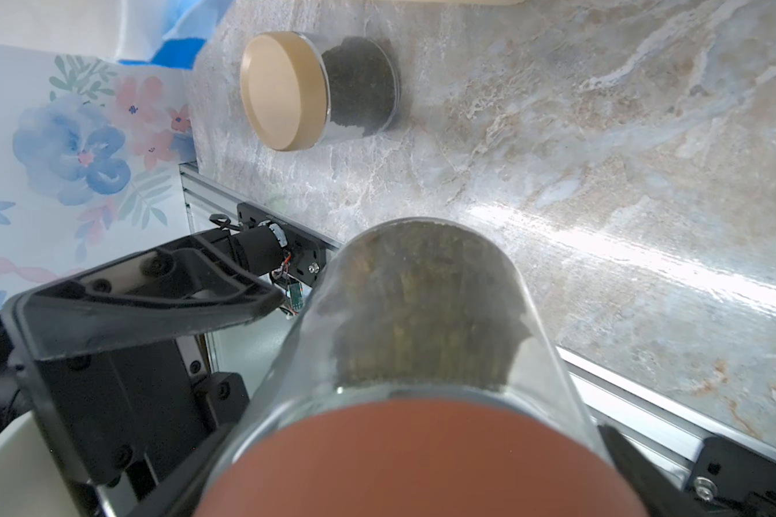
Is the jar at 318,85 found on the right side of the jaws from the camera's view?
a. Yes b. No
b.
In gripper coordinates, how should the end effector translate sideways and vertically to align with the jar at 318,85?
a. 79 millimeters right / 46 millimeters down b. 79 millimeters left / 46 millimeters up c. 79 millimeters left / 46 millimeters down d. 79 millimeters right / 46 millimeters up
b.
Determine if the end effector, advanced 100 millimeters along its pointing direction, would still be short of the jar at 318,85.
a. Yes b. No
a.
